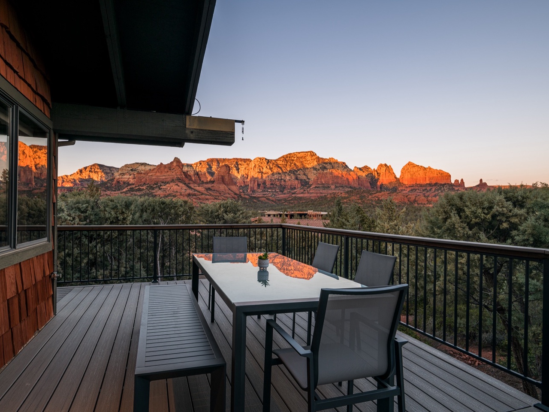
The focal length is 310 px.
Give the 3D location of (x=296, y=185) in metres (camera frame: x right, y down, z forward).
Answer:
(3.01, -2.82, 42.44)

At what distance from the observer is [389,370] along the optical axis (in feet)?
4.65

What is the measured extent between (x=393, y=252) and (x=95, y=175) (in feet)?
94.9

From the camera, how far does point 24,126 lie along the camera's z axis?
8.61 feet

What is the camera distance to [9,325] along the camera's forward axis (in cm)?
238

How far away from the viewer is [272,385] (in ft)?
6.71

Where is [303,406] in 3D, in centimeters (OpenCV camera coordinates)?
(17, 118, 181)

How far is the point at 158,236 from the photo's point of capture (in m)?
20.3

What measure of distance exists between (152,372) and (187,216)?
88.1 feet

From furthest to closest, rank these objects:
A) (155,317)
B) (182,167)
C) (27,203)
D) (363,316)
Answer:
(182,167), (27,203), (155,317), (363,316)

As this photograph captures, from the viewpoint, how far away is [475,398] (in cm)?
194

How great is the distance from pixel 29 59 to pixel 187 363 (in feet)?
9.81

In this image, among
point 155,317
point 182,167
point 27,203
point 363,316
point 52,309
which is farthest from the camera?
point 182,167

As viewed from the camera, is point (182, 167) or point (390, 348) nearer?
point (390, 348)

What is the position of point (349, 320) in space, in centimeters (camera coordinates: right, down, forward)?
(30, 46, 125)

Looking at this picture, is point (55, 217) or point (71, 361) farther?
point (55, 217)

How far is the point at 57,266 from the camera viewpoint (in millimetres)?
3656

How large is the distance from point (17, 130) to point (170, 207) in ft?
81.7

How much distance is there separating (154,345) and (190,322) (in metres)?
0.39

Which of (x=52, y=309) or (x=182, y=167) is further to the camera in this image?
(x=182, y=167)

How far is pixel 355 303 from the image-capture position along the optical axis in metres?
1.24

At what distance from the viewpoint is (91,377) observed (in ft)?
7.02

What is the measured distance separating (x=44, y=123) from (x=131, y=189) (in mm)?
27261
